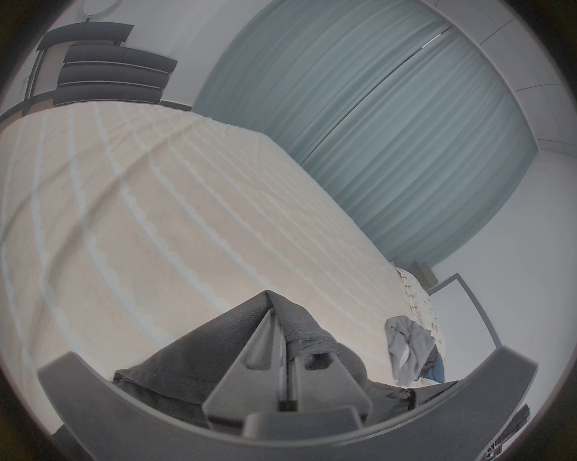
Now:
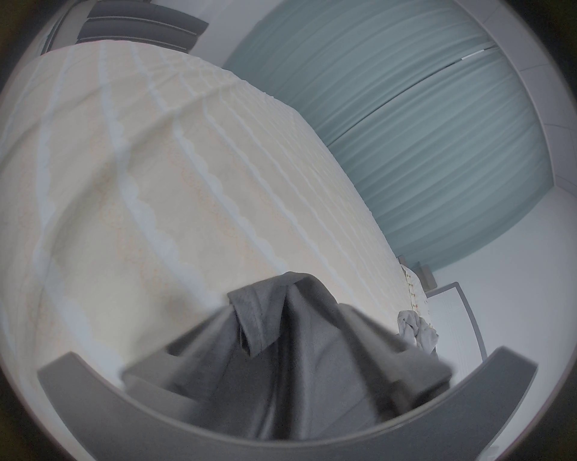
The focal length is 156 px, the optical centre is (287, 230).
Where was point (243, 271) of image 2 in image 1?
[164, 294]
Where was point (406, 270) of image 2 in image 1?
[401, 272]
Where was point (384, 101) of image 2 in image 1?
[349, 110]
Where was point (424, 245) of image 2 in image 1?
[417, 243]
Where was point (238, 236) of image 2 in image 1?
[164, 267]
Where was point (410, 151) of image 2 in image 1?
[384, 152]
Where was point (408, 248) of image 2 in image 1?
[401, 249]
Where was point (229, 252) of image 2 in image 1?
[154, 280]
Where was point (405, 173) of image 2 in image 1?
[382, 175]
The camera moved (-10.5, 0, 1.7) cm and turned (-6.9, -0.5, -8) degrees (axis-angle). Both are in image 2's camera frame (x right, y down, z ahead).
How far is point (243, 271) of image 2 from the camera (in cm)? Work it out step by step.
Same point in image 1: (164, 294)
Lens distortion: too large to triangulate
Depth by eye: about 12.9 cm
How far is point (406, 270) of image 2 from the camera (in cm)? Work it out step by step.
Same point in image 1: (401, 272)
Lens distortion: too large to triangulate
Depth by eye: about 109.7 cm
